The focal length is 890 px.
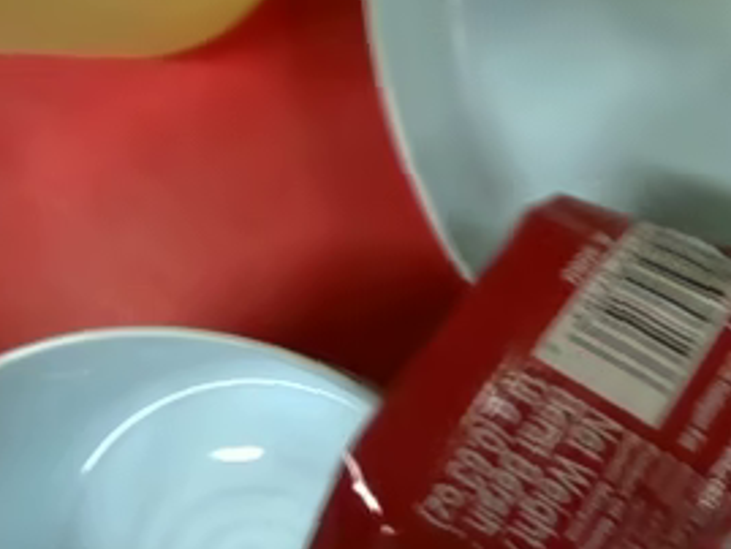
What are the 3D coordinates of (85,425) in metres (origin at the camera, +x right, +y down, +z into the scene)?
(-0.051, 0.028, 0.168)

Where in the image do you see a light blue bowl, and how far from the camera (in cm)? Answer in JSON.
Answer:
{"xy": [96, 536], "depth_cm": 18.0}

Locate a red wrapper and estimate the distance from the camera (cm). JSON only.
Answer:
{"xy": [585, 504], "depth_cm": 9.9}

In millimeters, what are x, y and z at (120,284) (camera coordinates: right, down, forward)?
(-47, 2, 177)

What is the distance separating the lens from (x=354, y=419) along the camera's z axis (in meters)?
0.164

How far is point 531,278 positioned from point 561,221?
0.011m

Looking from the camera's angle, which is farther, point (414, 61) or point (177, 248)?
point (177, 248)

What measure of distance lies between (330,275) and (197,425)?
3.9cm

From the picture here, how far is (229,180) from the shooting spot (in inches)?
6.71

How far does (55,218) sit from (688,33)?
12.3cm

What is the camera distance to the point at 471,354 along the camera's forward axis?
0.110 meters

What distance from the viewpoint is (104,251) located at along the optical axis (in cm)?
17.7

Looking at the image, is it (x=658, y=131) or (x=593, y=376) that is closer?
(x=593, y=376)

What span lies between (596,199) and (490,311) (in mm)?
53

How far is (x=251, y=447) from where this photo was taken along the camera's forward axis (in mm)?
173

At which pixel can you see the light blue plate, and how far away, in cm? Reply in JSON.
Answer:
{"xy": [558, 47], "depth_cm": 15.4}

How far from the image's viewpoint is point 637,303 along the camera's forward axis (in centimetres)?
10.7

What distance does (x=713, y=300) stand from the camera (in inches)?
4.17

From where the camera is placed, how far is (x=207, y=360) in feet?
0.514

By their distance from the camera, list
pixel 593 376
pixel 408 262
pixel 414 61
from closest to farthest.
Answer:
pixel 593 376 → pixel 414 61 → pixel 408 262
